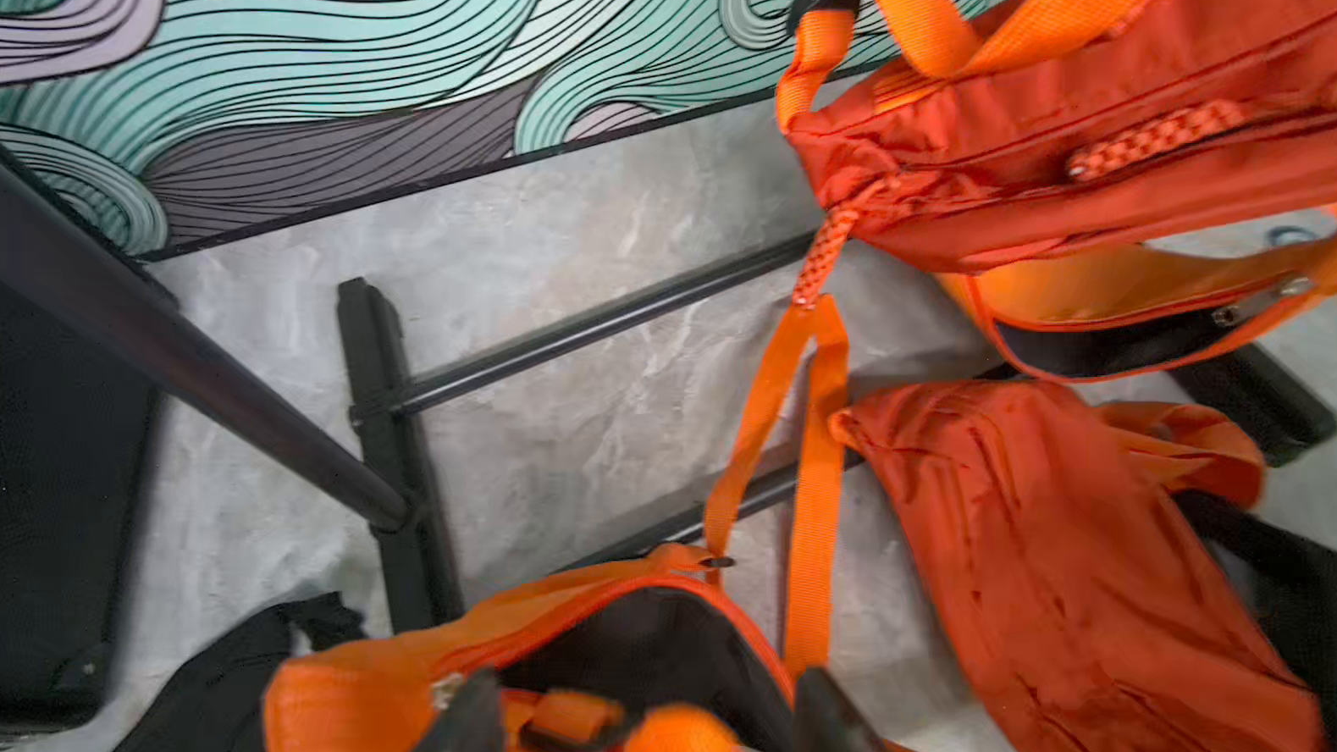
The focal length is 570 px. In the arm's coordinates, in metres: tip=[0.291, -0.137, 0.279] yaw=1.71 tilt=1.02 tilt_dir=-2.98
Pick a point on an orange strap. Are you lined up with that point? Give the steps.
Orange strap: at (812, 552)
Spot straight below the gripper: (665, 725)
Offset right in the picture ≈ 0.094 m
Offset up in the picture ≈ 0.087 m
Picture right, in the arm's axes = (cos(yaw), sin(yaw)) = (cos(1.71), sin(1.71)) = (-0.139, 0.990)
Picture up, in the arm's axes = (-sin(yaw), cos(yaw)) = (-0.990, -0.139)
Move = offset right × picture right + offset up × picture up = 0.094 × (-0.139, 0.990) + 0.087 × (-0.990, -0.139) = (-0.099, 0.081) m
Target = tip + move = (0.291, -0.137) + (-0.099, 0.081) = (0.192, -0.056) m
Distance to move = √((-0.099)² + 0.081²) = 0.128 m
Lined up (within 0.02 m)? 0.128 ≥ 0.02, so no
